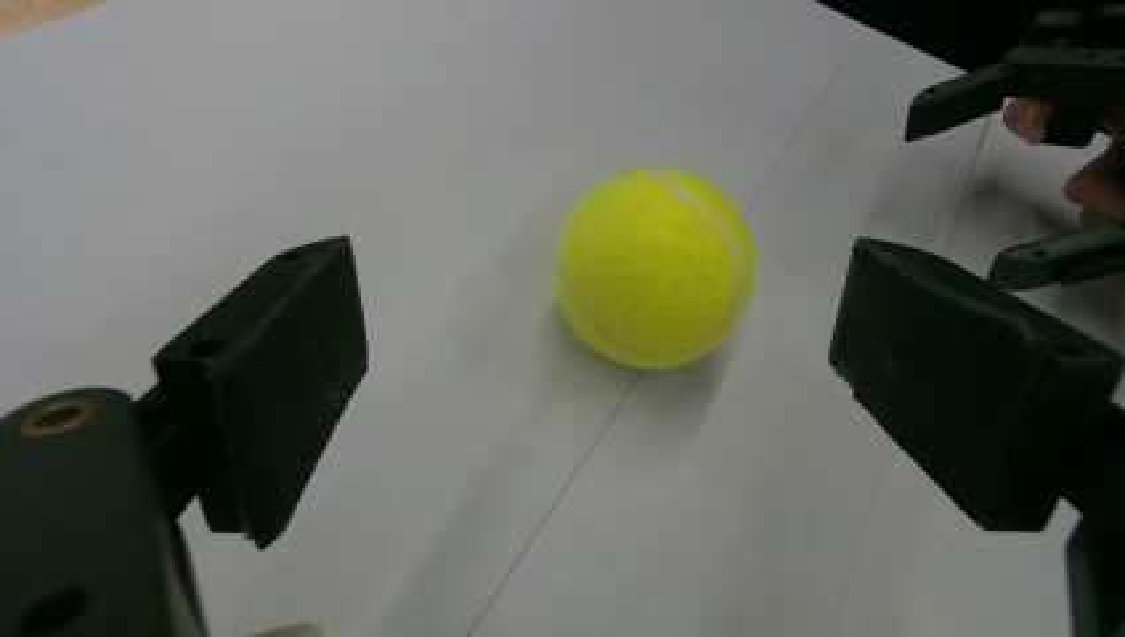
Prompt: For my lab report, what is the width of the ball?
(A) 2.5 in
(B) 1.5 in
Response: A

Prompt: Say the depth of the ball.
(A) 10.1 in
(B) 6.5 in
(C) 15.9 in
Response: B

